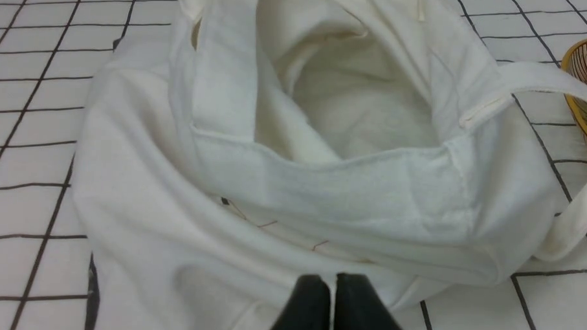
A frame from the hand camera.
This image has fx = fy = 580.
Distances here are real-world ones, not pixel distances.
How distant is pixel (370, 158) from pixel (369, 108)?
Answer: About 17.7 cm apart.
Which is the closer of the two, pixel (370, 158) or pixel (182, 24)?
Answer: Pixel (370, 158) is the nearer one.
Please tell me the depth of pixel (369, 108) as seen from the camera.
Answer: About 37.9 cm from the camera.
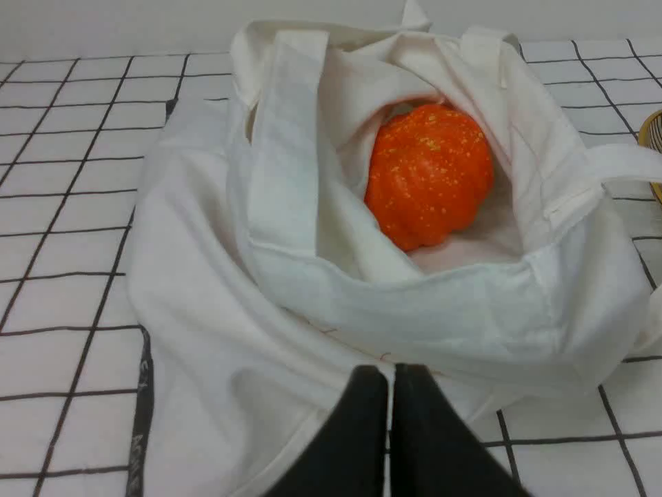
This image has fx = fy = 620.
How distant is pixel (298, 39) from pixel (374, 465)?
Answer: About 24.3 cm apart.
Which is the closer of the two, pixel (298, 39) or pixel (327, 388)?
Answer: Pixel (327, 388) is the nearer one.
Please tell me the depth of pixel (643, 134) as seen from the camera.
Answer: About 35.7 cm from the camera.
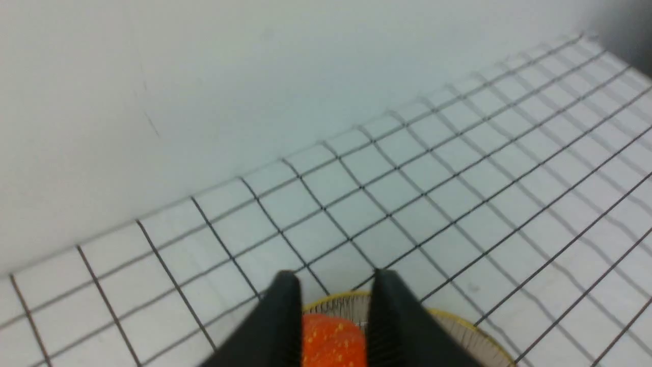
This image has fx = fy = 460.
How distant is pixel (551, 124) from pixel (365, 198)?
Answer: About 26.7 cm apart.
Which is the closer of the two, pixel (535, 269) or pixel (551, 124)?
Answer: Pixel (535, 269) is the nearer one.
Please tell me the depth of pixel (338, 255) as seen from the camera.
Answer: About 39.1 cm from the camera.
